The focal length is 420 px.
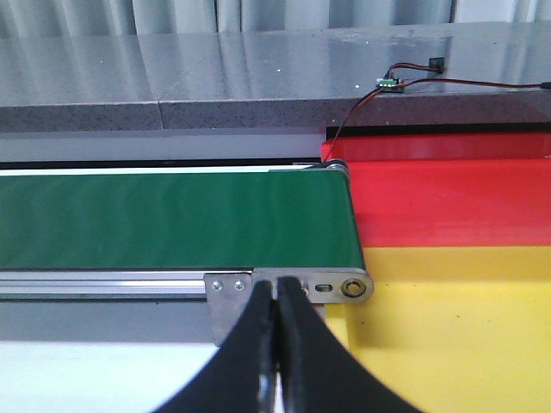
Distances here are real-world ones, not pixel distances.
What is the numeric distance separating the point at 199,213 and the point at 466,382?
230 mm

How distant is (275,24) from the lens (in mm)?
1084

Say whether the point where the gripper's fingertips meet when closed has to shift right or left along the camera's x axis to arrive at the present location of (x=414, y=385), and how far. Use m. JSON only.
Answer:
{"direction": "right", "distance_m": 0.091}

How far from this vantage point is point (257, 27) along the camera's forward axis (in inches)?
42.50

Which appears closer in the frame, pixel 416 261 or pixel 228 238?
pixel 228 238

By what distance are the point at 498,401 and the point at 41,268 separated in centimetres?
31.6

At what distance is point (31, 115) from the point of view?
1.917 feet

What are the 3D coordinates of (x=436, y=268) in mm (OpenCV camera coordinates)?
(141, 61, 367)

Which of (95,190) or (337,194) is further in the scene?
(95,190)

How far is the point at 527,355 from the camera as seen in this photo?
297 millimetres

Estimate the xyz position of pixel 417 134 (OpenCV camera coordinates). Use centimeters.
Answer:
(19.3, -8.3, 56.9)

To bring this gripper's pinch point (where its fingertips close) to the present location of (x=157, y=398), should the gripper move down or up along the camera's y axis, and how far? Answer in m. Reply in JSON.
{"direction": "down", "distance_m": 0.104}

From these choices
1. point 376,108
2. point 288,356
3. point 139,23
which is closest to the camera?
point 288,356

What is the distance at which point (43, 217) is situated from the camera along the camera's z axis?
36.5 centimetres

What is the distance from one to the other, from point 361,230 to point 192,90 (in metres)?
0.322

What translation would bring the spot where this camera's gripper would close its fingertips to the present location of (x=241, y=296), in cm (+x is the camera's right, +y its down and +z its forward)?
(-2.5, 3.8, 18.0)

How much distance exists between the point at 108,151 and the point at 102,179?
0.700ft

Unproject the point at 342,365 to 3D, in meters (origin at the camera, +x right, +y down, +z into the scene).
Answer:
(0.012, 0.029, 0.073)

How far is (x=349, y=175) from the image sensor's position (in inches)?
16.31

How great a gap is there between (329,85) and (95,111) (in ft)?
1.051

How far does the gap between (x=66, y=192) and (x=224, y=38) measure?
0.702m

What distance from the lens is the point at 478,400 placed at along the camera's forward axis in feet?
0.886

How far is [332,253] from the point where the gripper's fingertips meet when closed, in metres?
0.188

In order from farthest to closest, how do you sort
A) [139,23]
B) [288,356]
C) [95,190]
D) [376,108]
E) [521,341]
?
[139,23] > [376,108] > [95,190] > [521,341] > [288,356]

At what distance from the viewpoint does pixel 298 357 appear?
2.99 inches

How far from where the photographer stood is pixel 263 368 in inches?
2.85

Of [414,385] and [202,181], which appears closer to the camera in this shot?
[414,385]
